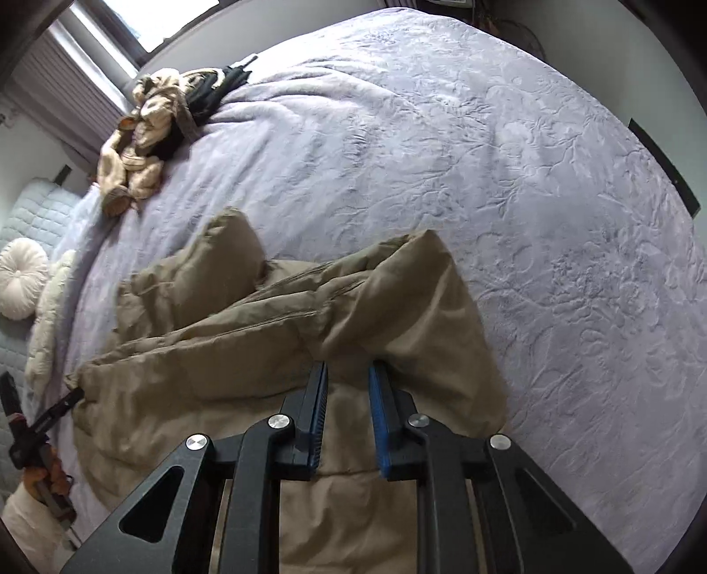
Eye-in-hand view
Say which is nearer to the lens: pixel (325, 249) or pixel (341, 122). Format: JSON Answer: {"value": "pixel (325, 249)"}
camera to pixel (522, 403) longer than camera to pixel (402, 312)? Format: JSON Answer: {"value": true}
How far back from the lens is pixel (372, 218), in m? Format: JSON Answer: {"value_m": 0.245}
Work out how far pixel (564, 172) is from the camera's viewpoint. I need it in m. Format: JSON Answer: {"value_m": 0.188}
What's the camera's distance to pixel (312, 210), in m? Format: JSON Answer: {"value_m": 0.273}
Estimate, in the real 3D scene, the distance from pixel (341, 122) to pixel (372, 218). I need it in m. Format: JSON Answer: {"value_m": 0.195}
